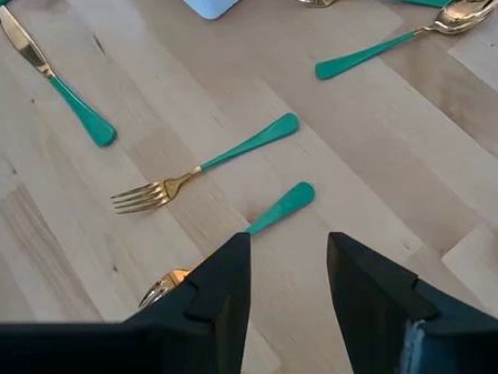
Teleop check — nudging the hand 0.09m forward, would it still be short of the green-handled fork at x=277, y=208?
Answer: Yes
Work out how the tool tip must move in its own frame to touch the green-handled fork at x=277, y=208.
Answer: Right: 0.004m, down: 0.070m, forward: 0.185m
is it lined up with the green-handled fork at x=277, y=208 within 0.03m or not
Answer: No
